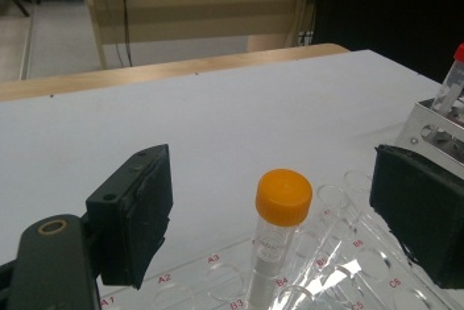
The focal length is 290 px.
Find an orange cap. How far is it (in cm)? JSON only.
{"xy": [284, 194], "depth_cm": 10.7}
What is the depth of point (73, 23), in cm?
268.9
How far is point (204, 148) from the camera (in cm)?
31.5
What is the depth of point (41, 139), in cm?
30.2
